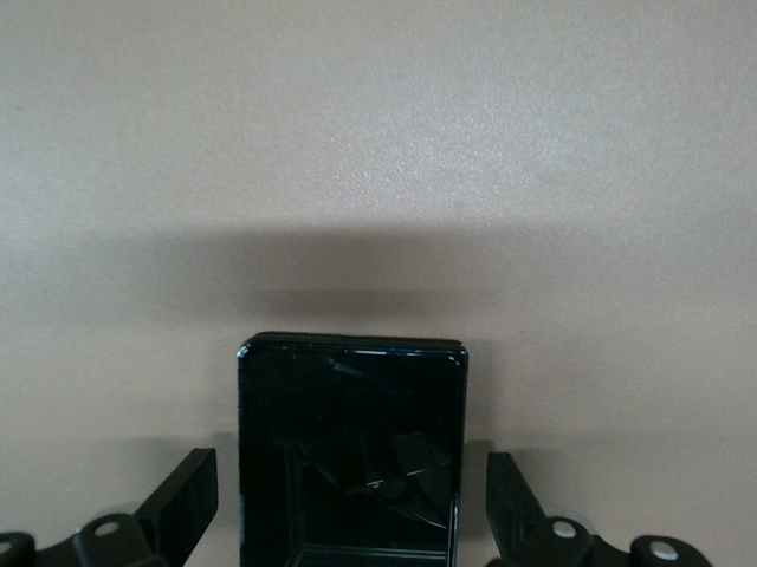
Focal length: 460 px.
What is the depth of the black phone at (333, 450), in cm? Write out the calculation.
Physical span ~ 7.0 cm
Edge pixels: (239, 450), (461, 450)
Span in pixels = 461 - 239 = 222 px
Depth = focal length * physical span / span in pixels = 460 * 7.0 / 222 = 14.5 cm
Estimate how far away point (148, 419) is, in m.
0.156
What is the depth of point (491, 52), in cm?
13.3
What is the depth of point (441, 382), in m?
0.139
